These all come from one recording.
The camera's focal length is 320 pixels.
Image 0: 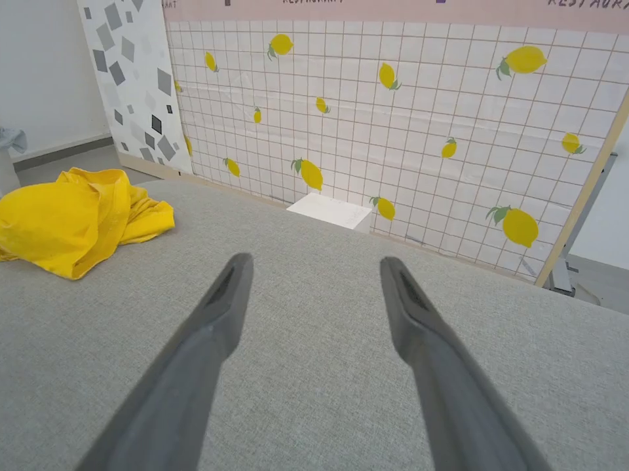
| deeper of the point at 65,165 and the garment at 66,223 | the point at 65,165 |
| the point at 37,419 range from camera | 21.5 centimetres |
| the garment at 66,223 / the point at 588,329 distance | 54.8 centimetres |
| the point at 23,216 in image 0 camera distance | 32.6 centimetres |
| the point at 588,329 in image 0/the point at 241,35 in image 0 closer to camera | the point at 588,329 in image 0 |
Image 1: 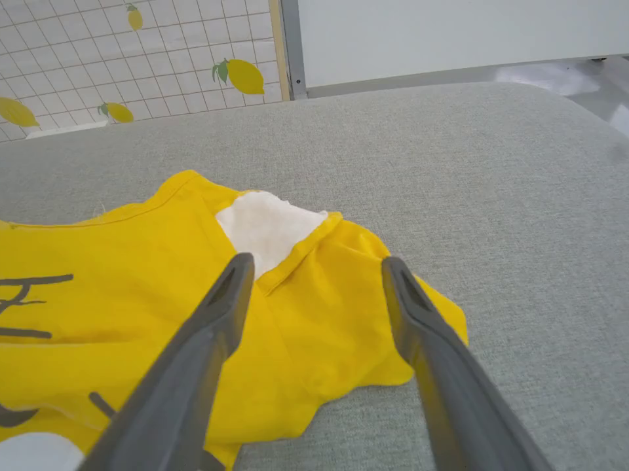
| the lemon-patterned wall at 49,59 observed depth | 69.3 centimetres |
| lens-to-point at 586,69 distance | 114.4 centimetres |
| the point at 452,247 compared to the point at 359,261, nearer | the point at 359,261 |
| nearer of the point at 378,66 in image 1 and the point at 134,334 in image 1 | the point at 134,334 in image 1 |
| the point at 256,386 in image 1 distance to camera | 13.8 centimetres |
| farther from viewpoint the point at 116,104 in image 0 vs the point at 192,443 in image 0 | the point at 116,104 in image 0 |
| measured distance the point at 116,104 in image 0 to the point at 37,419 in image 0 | 153.5 centimetres |
